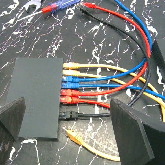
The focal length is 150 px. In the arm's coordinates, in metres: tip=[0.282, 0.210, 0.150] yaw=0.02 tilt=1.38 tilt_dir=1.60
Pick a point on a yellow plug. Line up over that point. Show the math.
Yellow plug: at (70, 132)
Spot straight below the gripper: (74, 130)
Gap right in the picture: about -0.005 m
Gap up in the picture: about -0.007 m
Picture right, in the arm's axes = (cos(yaw), sin(yaw)) = (cos(0.02), sin(0.02)) = (1.000, 0.020)
Picture up, in the arm's axes = (-sin(yaw), cos(yaw)) = (-0.020, 1.000)
Move = gap right * picture right + gap up * picture up = -0.005 * (1.000, 0.020) + (-0.007) * (-0.020, 1.000) = (-0.005, -0.007) m
New position = tip + move = (0.282, 0.210) + (-0.005, -0.007) = (0.277, 0.203) m
Distance to move = sqrt((-0.005)^2 + (-0.007)^2) = 0.009 m
Lined up to begin with (within 0.02 m)? 0.009 < 0.02, so yes
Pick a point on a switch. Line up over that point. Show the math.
Switch: at (35, 93)
Spot straight below the gripper: (74, 130)
Gap right in the picture: about -0.069 m
Gap up in the picture: about 0.063 m
Picture right, in the arm's axes = (cos(yaw), sin(yaw)) = (cos(0.02), sin(0.02)) = (1.000, 0.020)
Picture up, in the arm's axes = (-sin(yaw), cos(yaw)) = (-0.020, 1.000)
Move = gap right * picture right + gap up * picture up = -0.069 * (1.000, 0.020) + 0.063 * (-0.020, 1.000) = (-0.070, 0.062) m
New position = tip + move = (0.282, 0.210) + (-0.070, 0.062) = (0.212, 0.272) m
Distance to move = sqrt((-0.070)^2 + 0.062^2) = 0.094 m
Lined up to begin with (within 0.02 m)? 0.094 >= 0.02, so no
